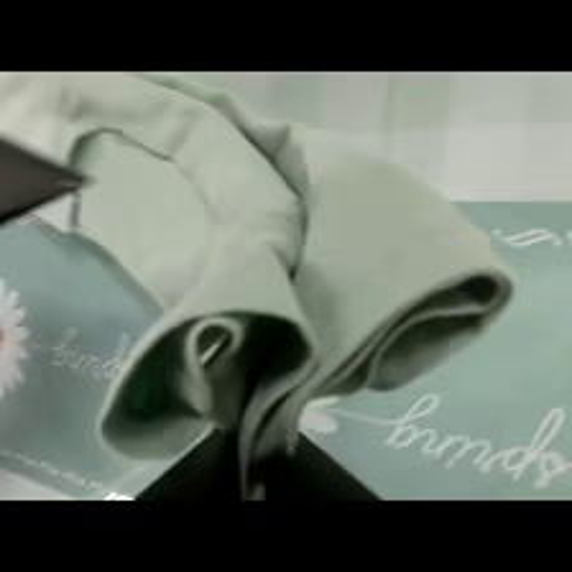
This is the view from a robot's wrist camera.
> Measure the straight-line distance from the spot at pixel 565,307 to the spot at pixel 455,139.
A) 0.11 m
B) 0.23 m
A
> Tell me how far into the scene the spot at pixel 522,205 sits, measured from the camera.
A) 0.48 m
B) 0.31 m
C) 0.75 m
B
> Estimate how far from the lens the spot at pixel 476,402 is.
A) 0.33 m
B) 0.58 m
A
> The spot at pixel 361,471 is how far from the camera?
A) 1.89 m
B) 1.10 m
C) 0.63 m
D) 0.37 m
D
